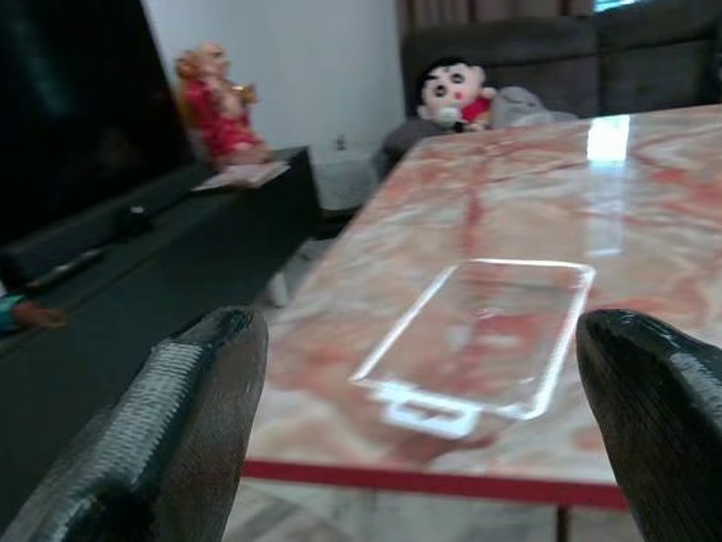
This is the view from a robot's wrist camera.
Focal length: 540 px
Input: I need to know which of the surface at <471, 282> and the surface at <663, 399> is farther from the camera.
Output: surface at <471, 282>
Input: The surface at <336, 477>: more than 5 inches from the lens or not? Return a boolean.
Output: true
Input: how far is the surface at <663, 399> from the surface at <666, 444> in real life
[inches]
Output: 0.2
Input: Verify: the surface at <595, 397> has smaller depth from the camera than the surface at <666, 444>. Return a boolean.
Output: false
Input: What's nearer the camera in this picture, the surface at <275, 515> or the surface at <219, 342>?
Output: surface at <219, 342>
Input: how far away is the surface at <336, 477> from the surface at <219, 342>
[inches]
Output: 8.6
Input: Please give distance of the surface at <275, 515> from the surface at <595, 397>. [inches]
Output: 42.7
